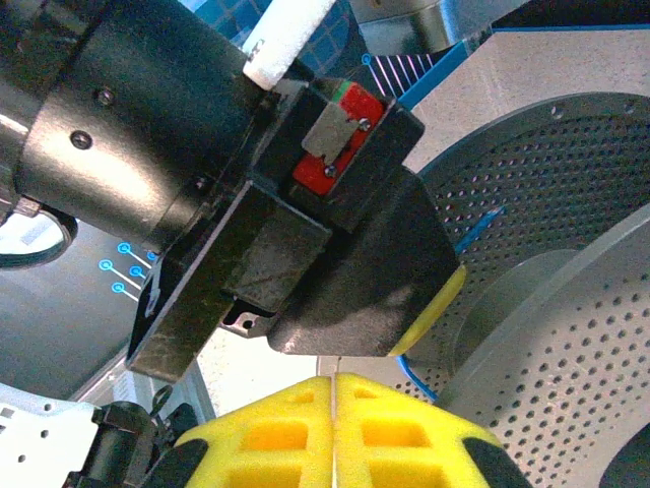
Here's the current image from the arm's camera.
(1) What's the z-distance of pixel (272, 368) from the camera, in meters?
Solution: I'd estimate 0.461m.
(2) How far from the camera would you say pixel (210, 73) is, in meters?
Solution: Estimated at 0.081m.
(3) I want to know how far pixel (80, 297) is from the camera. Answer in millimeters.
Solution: Pixel (80, 297) sits about 593mm away.
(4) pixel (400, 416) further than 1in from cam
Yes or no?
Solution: Yes
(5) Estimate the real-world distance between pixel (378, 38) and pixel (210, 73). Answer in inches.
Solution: 2.0in
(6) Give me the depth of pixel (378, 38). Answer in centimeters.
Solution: It's about 10.8cm away.
